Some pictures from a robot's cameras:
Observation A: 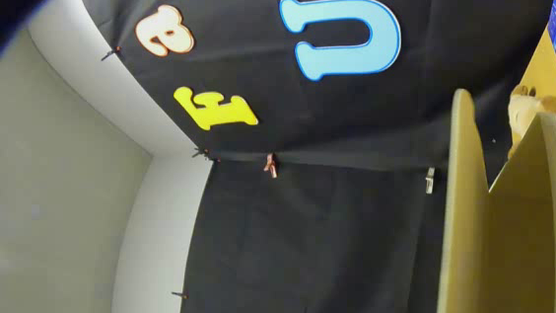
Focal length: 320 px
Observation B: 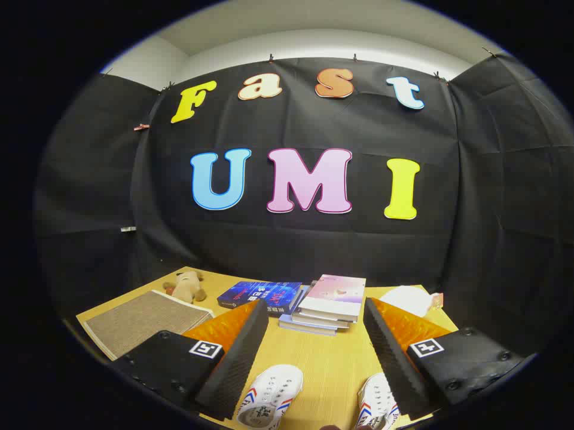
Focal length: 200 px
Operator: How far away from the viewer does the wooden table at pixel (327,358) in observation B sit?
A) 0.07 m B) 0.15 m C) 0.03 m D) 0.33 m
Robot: D)
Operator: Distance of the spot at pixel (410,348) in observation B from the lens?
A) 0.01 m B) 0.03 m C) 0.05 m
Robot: C)
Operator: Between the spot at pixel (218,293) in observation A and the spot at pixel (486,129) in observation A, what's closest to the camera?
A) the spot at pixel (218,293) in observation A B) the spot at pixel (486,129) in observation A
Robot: B)
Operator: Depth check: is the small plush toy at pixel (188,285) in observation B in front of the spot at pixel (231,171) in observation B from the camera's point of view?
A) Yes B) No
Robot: A)
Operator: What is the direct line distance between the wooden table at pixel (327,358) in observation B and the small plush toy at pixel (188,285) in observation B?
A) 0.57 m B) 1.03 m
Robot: A)
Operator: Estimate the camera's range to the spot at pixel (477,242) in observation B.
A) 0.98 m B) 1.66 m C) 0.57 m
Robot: C)
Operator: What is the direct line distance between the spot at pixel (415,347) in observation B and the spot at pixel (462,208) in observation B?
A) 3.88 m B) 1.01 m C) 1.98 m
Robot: B)
